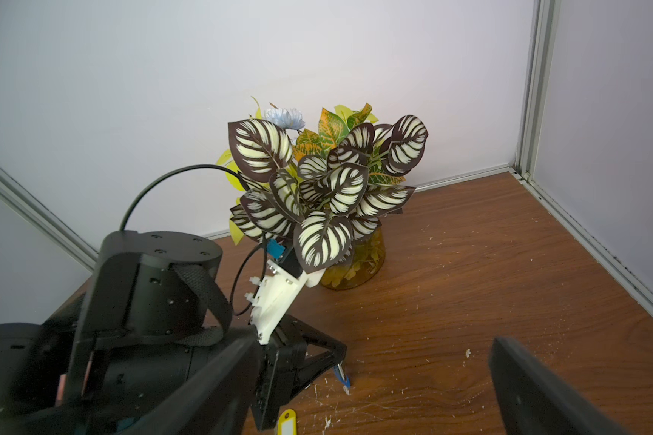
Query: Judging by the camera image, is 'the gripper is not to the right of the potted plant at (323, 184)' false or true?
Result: false
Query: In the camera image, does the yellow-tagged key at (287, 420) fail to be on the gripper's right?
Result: yes
